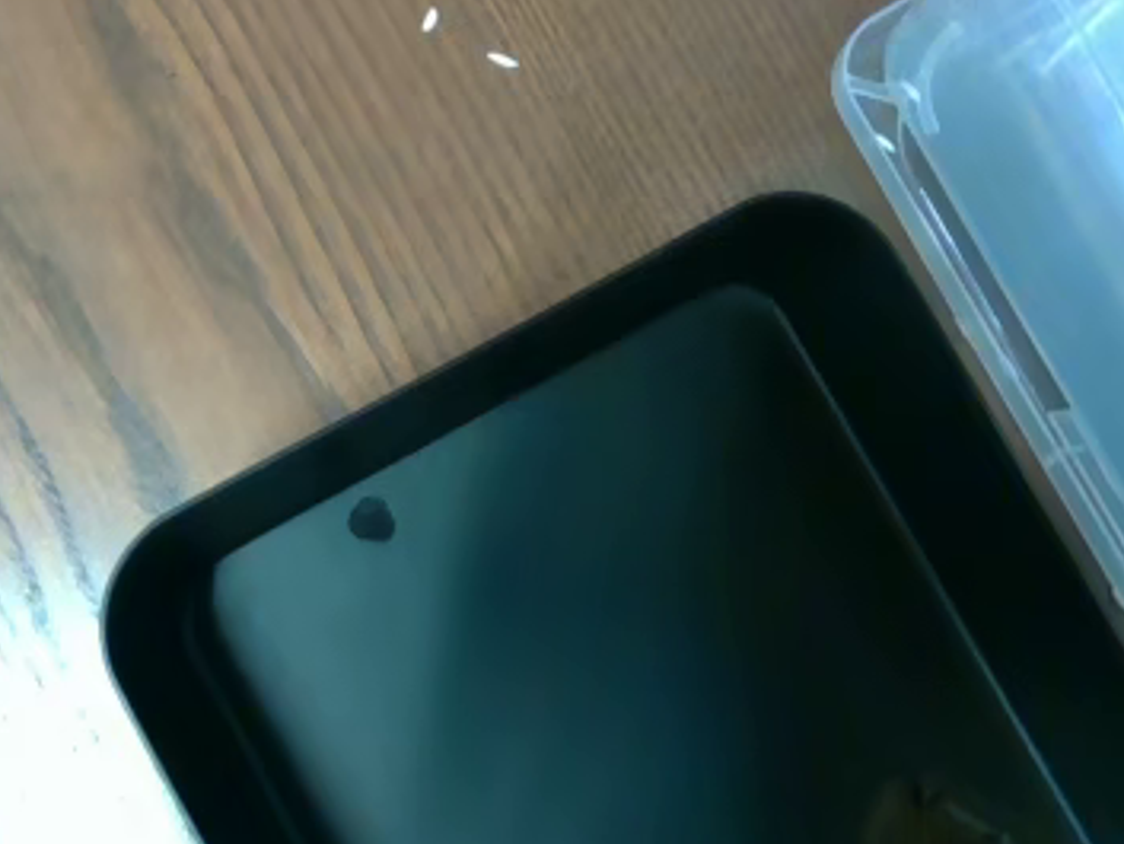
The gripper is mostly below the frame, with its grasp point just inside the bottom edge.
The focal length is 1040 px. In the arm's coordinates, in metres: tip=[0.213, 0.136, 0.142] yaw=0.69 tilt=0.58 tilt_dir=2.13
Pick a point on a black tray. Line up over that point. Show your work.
Black tray: pixel (676, 686)
Going straight down, the gripper lands at: (364, 682)
Gap right in the image ≈ 0.076 m
Gap up in the image ≈ -0.001 m
Image right, in the arm's axes = (cos(yaw), sin(yaw)) = (cos(0.69), sin(0.69)) = (0.771, 0.637)
Image up, in the arm's axes = (-sin(yaw), cos(yaw)) = (-0.637, 0.771)
Move = gap right × image right + gap up × image up = 0.076 × (0.771, 0.637) + (-0.001) × (-0.637, 0.771) = (0.059, 0.048) m
Goal = tip + move = (0.213, 0.136) + (0.059, 0.048) = (0.272, 0.184) m
Length of the move = √(0.059² + 0.048²) = 0.076 m
Already lined up (within 0.02 m)? 0.076 ≥ 0.02, so no
